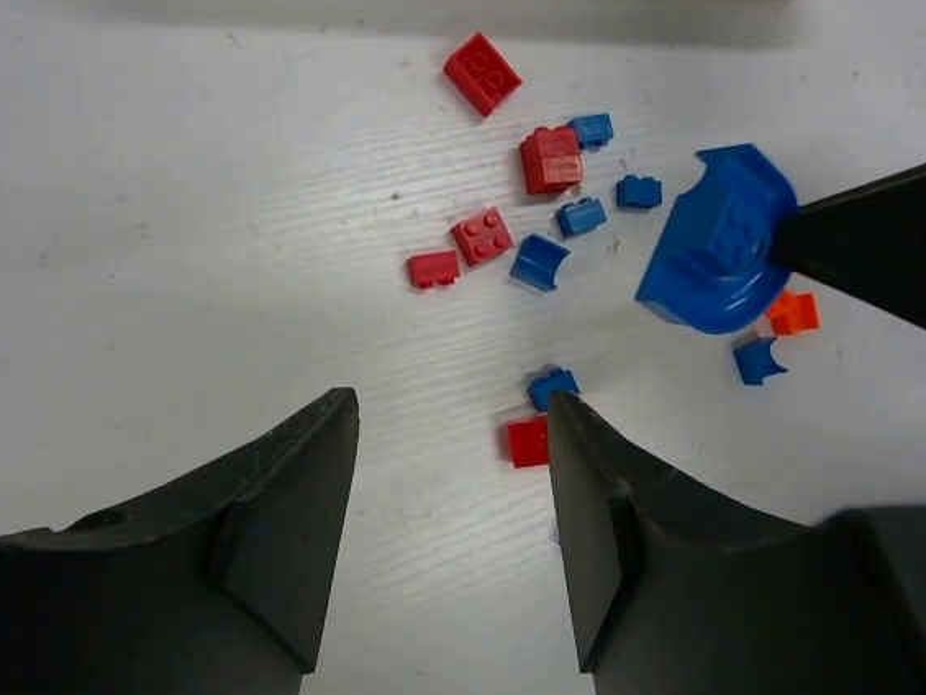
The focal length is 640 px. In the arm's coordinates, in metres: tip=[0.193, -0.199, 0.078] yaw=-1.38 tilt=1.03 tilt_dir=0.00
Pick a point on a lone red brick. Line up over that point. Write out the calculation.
Lone red brick: pixel (482, 74)
Where the gripper would land: (402, 403)
Gap right in the image ~ 0.027 m
Gap up in the image ~ 0.119 m
Image right, in the arm's axes = (cos(yaw), sin(yaw)) = (cos(-1.38), sin(-1.38)) = (0.190, -0.982)
Image up, in the arm's axes = (-sin(yaw), cos(yaw)) = (0.982, 0.190)
Move = gap right * image right + gap up * image up = 0.027 * (0.190, -0.982) + 0.119 * (0.982, 0.190) = (0.122, -0.004) m
Target = tip + move = (0.193, -0.199) + (0.122, -0.004) = (0.315, -0.203) m
Distance to move = sqrt(0.122**2 + (-0.004)**2) = 0.122 m
Lined up before moving (within 0.02 m)? 0.122 >= 0.02, so no
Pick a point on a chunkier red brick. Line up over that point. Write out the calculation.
Chunkier red brick: pixel (551, 158)
Where the gripper would land: (402, 403)
Gap right in the image ~ 0.049 m
Gap up in the image ~ 0.086 m
Image right, in the arm's axes = (cos(yaw), sin(yaw)) = (cos(-1.38), sin(-1.38)) = (0.190, -0.982)
Image up, in the arm's axes = (-sin(yaw), cos(yaw)) = (0.982, 0.190)
Move = gap right * image right + gap up * image up = 0.049 * (0.190, -0.982) + 0.086 * (0.982, 0.190) = (0.094, -0.032) m
Target = tip + move = (0.193, -0.199) + (0.094, -0.032) = (0.287, -0.231) m
Distance to move = sqrt(0.094**2 + (-0.032)**2) = 0.099 m
Lined up before moving (within 0.02 m)? 0.099 >= 0.02, so no
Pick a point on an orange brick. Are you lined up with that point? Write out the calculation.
Orange brick: pixel (794, 313)
Where the gripper would land: (402, 403)
Gap right in the image ~ 0.166 m
Gap up in the image ~ 0.036 m
Image right, in the arm's axes = (cos(yaw), sin(yaw)) = (cos(-1.38), sin(-1.38)) = (0.190, -0.982)
Image up, in the arm's axes = (-sin(yaw), cos(yaw)) = (0.982, 0.190)
Move = gap right * image right + gap up * image up = 0.166 * (0.190, -0.982) + 0.036 * (0.982, 0.190) = (0.067, -0.156) m
Target = tip + move = (0.193, -0.199) + (0.067, -0.156) = (0.260, -0.355) m
Distance to move = sqrt(0.067**2 + (-0.156)**2) = 0.170 m
Lined up (within 0.02 m)? 0.170 >= 0.02, so no
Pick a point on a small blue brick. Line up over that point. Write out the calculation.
Small blue brick: pixel (638, 192)
Where the gripper would land: (402, 403)
Gap right in the image ~ 0.090 m
Gap up in the image ~ 0.080 m
Image right, in the arm's axes = (cos(yaw), sin(yaw)) = (cos(-1.38), sin(-1.38)) = (0.190, -0.982)
Image up, in the arm's axes = (-sin(yaw), cos(yaw)) = (0.982, 0.190)
Move = gap right * image right + gap up * image up = 0.090 * (0.190, -0.982) + 0.080 * (0.982, 0.190) = (0.096, -0.073) m
Target = tip + move = (0.193, -0.199) + (0.096, -0.073) = (0.289, -0.272) m
Distance to move = sqrt(0.096**2 + (-0.073)**2) = 0.121 m
Lined up before moving (within 0.02 m)? 0.121 >= 0.02, so no
